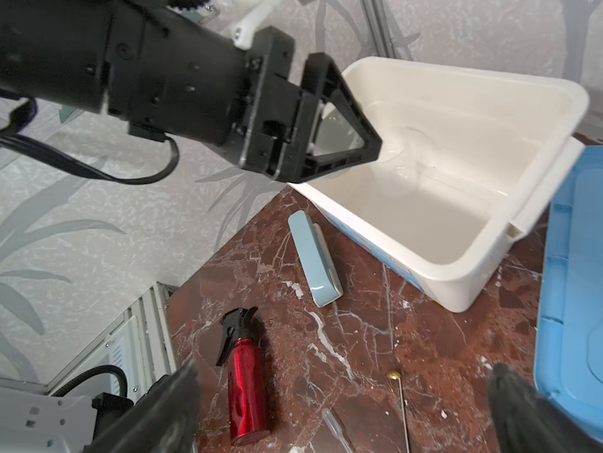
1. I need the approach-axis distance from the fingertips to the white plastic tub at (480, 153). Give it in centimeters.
34.2
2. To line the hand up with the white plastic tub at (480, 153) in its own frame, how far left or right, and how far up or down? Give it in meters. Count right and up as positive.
(+0.207, -0.032)
